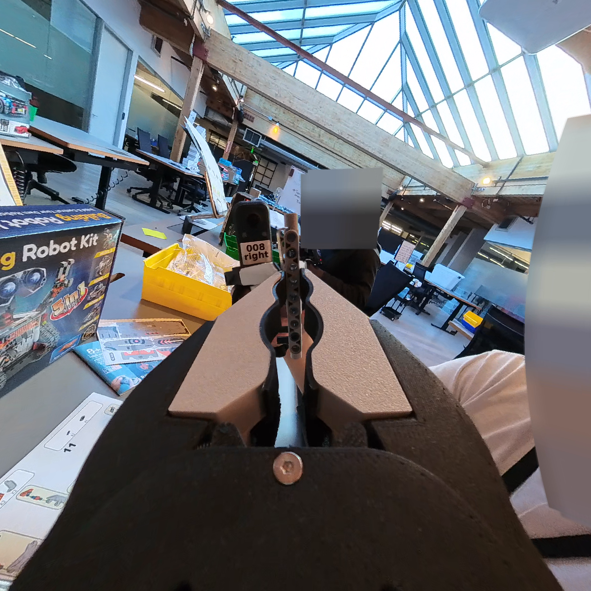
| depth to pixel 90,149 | 78 in |
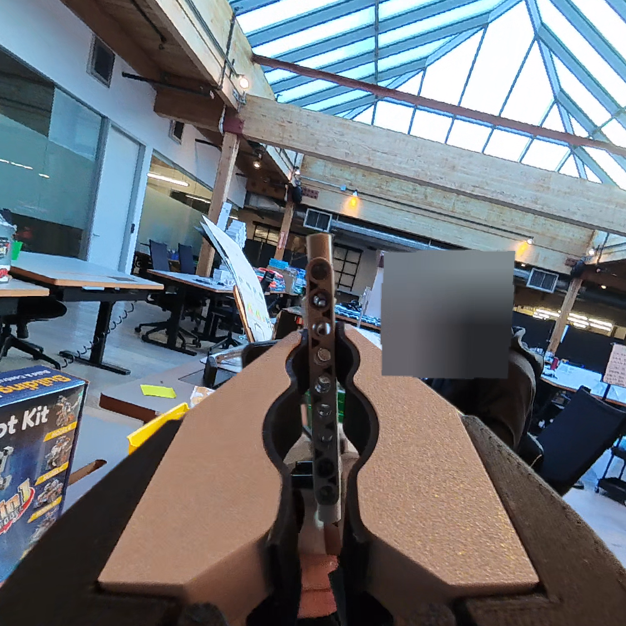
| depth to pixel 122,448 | 32 in |
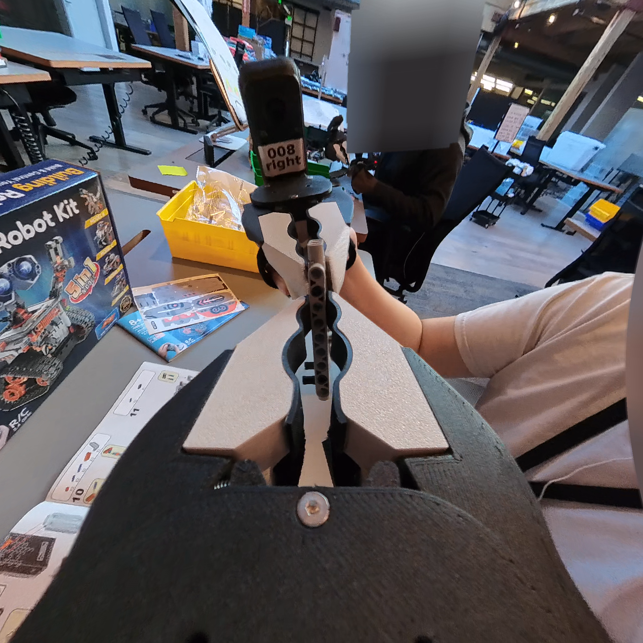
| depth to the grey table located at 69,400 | 14 in |
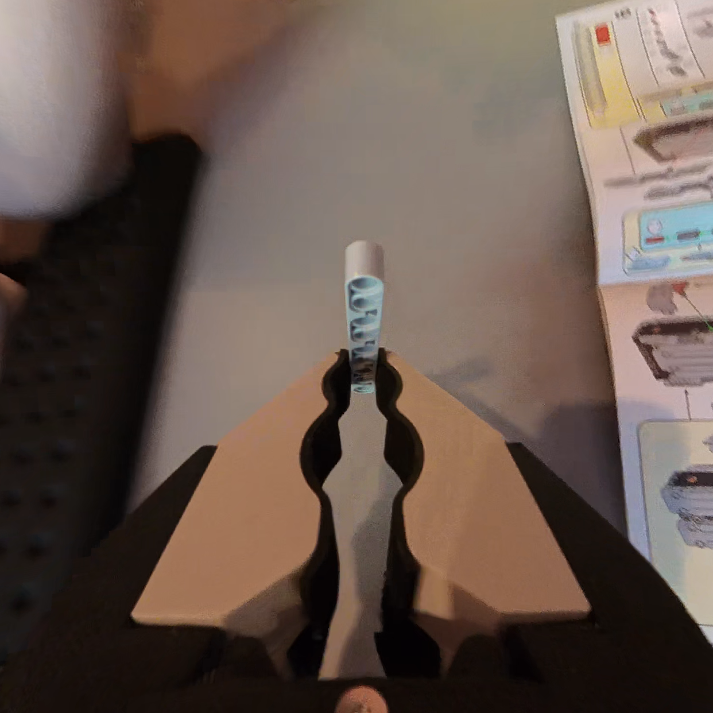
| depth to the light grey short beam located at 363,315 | 5 in |
